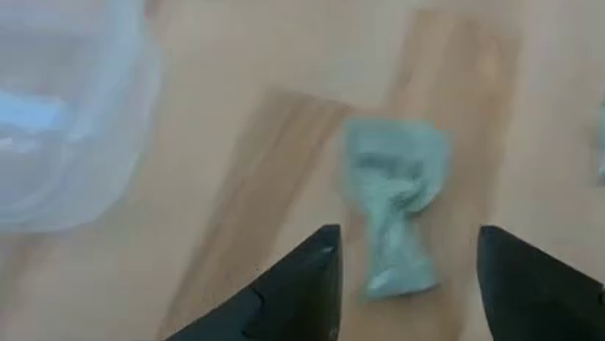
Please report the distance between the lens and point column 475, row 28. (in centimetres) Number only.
16.9
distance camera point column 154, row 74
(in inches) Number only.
7.2
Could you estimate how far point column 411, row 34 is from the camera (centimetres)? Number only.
17.2
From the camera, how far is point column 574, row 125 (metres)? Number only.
0.149
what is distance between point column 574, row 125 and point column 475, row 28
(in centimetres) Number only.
5.1
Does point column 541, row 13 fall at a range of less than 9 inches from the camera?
Yes.
